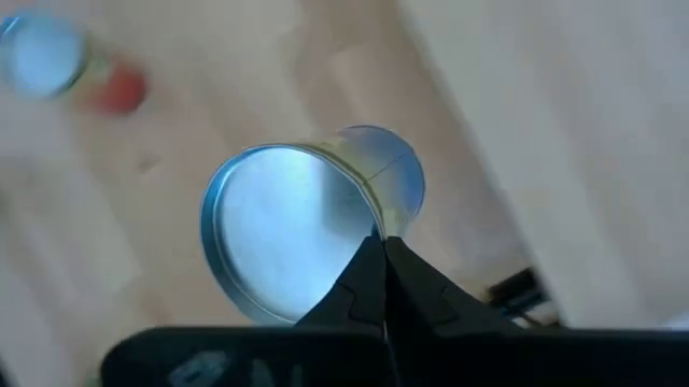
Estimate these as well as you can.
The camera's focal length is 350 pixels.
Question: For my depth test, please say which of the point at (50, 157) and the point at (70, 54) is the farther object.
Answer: point at (50, 157)

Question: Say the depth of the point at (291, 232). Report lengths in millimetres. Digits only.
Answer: 122

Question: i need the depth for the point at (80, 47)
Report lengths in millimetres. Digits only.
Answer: 293

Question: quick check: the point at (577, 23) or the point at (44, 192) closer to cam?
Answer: point at (577, 23)

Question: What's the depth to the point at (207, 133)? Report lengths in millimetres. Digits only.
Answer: 374

